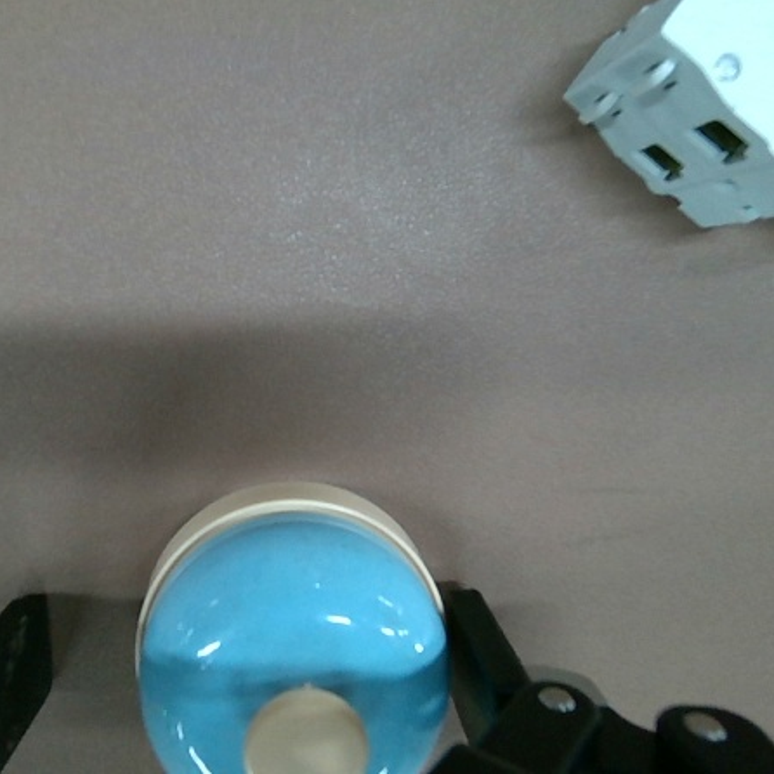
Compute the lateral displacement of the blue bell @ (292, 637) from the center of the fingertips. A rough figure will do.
Right: 1 cm.

